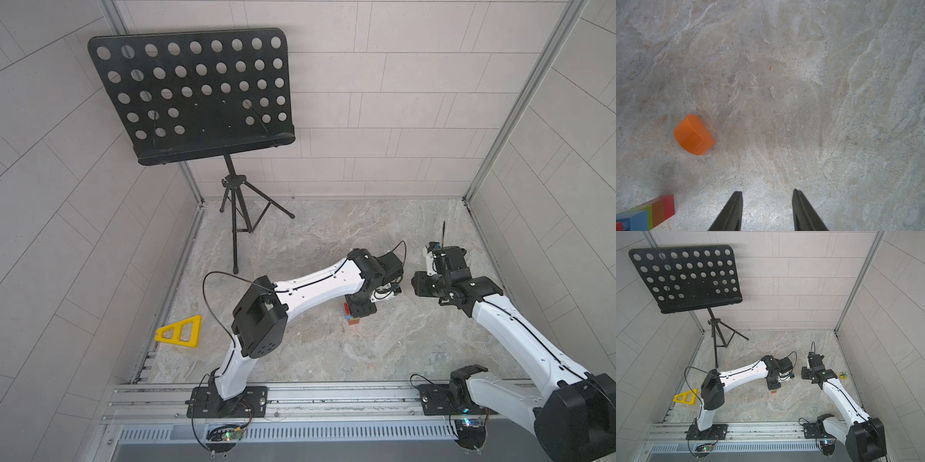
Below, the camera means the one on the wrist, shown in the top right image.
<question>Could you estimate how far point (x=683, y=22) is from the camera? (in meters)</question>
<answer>0.279</answer>
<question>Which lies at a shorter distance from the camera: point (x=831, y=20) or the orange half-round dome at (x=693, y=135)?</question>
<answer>orange half-round dome at (x=693, y=135)</answer>
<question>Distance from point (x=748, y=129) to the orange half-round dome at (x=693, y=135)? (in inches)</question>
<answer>3.3</answer>
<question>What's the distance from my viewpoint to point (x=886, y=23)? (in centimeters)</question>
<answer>22.6</answer>
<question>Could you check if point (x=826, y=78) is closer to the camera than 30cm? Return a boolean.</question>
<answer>true</answer>
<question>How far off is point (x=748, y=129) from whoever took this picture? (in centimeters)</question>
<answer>22.4</answer>
